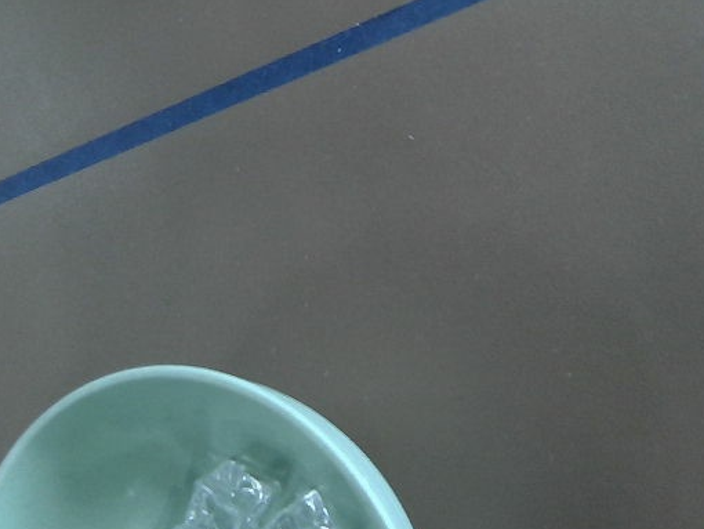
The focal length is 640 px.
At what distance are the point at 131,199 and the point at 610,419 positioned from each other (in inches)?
7.18

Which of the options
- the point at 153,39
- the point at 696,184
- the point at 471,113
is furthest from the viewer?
the point at 153,39

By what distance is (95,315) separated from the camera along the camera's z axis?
24.4 centimetres

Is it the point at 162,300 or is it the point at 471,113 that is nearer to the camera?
the point at 471,113

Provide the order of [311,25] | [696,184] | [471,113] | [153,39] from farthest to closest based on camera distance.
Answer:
1. [153,39]
2. [311,25]
3. [471,113]
4. [696,184]

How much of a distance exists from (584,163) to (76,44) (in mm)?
206

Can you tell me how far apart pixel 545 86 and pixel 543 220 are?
0.134ft

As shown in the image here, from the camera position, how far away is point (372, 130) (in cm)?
21.1

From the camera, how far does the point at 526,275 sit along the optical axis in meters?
0.189

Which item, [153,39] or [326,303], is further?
[153,39]

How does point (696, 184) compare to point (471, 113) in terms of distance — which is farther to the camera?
point (471, 113)

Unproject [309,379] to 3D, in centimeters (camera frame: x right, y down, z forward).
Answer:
(-1.4, 3.8, 21.0)

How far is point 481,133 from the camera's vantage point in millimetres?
198

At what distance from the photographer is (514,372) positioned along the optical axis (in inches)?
7.39

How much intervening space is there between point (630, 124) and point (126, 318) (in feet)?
0.602

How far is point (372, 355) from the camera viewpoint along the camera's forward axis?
203mm

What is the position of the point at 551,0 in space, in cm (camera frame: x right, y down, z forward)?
(6.1, -8.1, 19.5)

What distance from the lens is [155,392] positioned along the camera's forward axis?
168 millimetres

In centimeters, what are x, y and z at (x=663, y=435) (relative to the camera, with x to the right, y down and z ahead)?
(8.4, 4.6, 17.2)

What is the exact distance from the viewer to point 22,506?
18.5cm

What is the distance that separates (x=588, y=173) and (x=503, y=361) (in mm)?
60

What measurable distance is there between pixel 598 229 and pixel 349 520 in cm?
11.0

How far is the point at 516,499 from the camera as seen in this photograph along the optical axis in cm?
18.4
